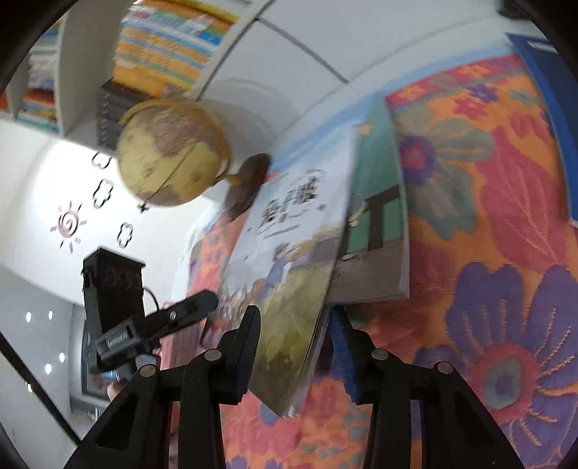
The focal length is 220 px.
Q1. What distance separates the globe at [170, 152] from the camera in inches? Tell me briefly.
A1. About 9in from the camera.

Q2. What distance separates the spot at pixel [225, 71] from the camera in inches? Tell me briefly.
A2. About 10in from the camera.

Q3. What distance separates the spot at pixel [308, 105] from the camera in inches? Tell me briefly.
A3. About 12in from the camera.

